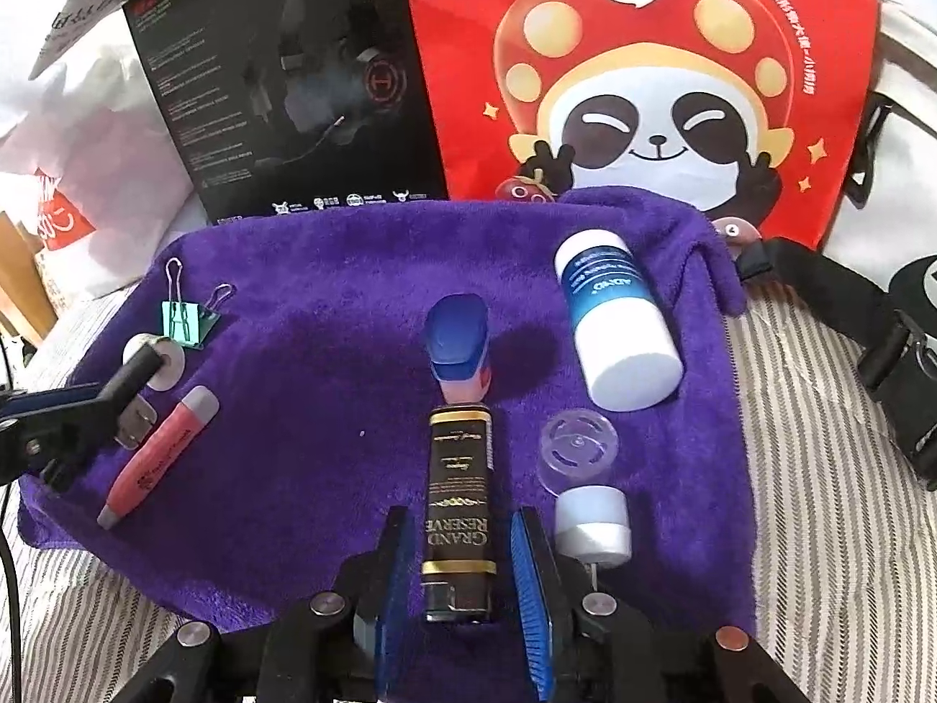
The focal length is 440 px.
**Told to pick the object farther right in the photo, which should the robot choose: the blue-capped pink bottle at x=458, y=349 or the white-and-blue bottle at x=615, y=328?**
the white-and-blue bottle

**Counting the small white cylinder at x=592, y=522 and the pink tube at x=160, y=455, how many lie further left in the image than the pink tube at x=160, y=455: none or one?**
none

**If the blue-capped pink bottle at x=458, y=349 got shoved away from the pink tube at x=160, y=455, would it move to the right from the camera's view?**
yes

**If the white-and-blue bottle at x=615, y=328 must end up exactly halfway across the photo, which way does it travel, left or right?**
left

